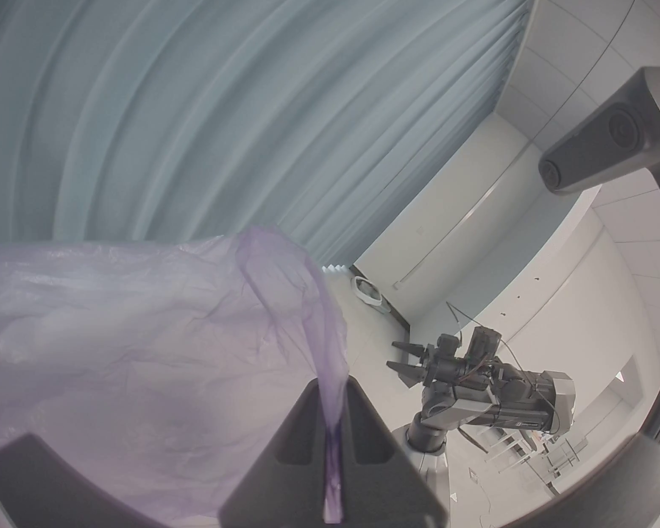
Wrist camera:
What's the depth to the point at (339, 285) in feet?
6.9

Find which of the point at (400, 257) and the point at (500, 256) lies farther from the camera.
point at (400, 257)

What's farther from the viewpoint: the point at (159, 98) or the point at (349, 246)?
point at (349, 246)

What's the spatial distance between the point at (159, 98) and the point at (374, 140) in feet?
3.0

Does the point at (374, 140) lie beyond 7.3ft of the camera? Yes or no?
No.

